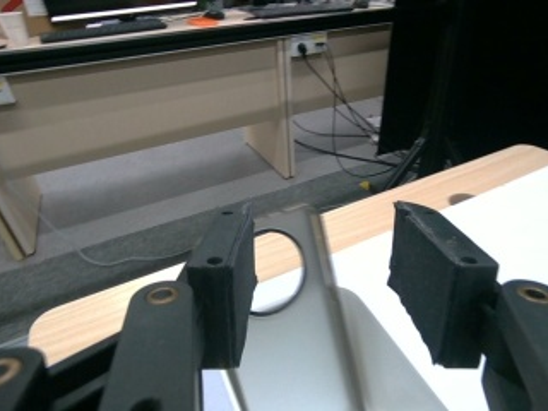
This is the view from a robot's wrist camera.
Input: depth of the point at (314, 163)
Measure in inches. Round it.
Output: ~81 in
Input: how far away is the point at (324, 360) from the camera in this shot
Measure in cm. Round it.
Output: ~24 cm
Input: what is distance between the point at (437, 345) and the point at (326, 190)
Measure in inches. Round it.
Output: ~69 in
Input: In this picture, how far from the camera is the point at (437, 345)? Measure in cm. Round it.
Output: ~8 cm
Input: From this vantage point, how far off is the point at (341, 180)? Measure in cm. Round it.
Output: ~188 cm
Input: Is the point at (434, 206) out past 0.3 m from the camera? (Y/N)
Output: Y
